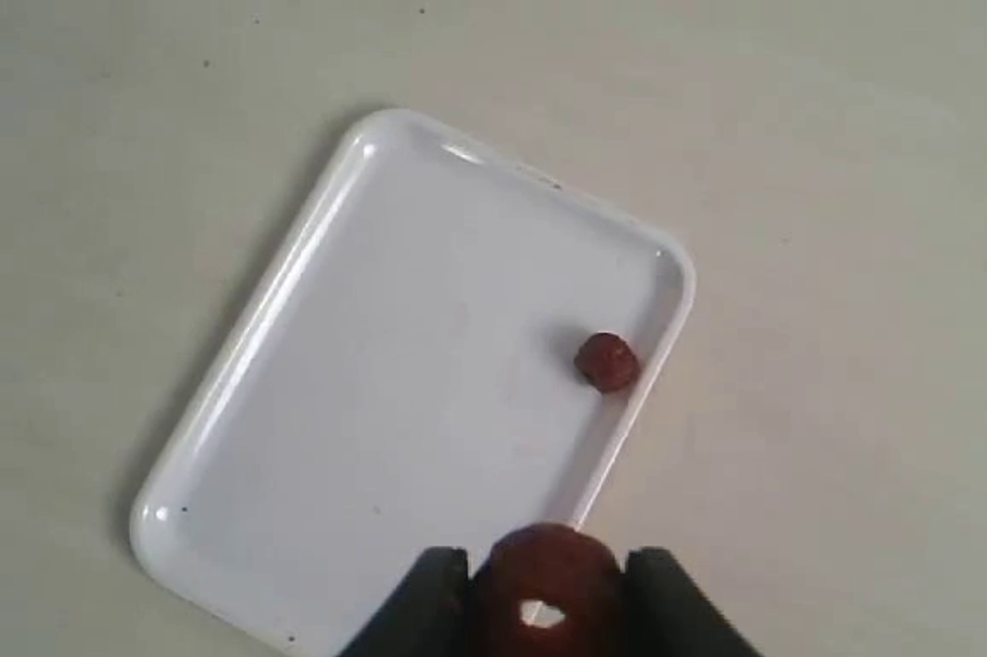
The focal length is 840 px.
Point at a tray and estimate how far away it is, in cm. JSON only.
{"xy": [393, 408], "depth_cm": 41.9}
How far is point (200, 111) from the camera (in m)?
0.449
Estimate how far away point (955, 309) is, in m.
0.413
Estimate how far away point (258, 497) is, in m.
0.417
